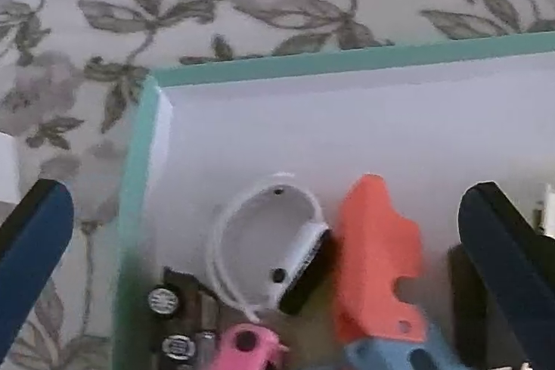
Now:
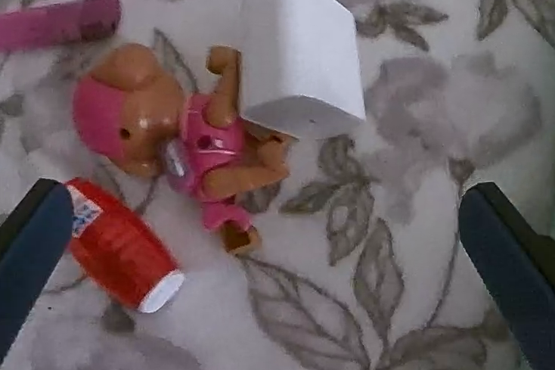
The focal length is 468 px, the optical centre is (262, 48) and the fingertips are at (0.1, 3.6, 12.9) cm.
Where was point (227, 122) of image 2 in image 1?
out of view
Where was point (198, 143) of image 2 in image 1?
out of view
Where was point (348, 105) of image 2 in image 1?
[3, 196]
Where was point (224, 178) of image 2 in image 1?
out of view
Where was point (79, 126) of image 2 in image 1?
out of view
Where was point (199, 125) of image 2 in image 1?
out of view
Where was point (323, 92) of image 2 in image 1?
out of view
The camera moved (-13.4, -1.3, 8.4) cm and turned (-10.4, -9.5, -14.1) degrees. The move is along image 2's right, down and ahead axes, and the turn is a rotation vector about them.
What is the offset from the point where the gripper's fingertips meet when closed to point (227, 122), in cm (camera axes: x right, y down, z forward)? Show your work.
In image 1: out of view, so can't triangulate
Depth ≈ 14.6 cm
Right of the camera = (x − centre x) × depth / focal length = (227 − 262) × 14.6 / 468 = -1.1 cm
Down from the camera = (y − centre y) × depth / focal length = (122 − 48) × 14.6 / 468 = 2.3 cm
Offset = (right, down, depth) − fingertips = (-1.1, 2.3, 14.6) − (0.1, 3.6, 12.9) = (-1.2, -1.3, 1.7) cm
Between the fingers? no
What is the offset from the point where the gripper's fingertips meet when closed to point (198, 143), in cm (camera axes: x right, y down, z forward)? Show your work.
In image 1: out of view, so can't triangulate
Depth ≈ 14.6 cm
Right of the camera = (x − centre x) × depth / focal length = (198 − 262) × 14.6 / 468 = -2.0 cm
Down from the camera = (y − centre y) × depth / focal length = (143 − 48) × 14.6 / 468 = 3.0 cm
Offset = (right, down, depth) − fingertips = (-2.0, 3.0, 14.6) − (0.1, 3.6, 12.9) = (-2.1, -0.6, 1.7) cm
Between the fingers? no
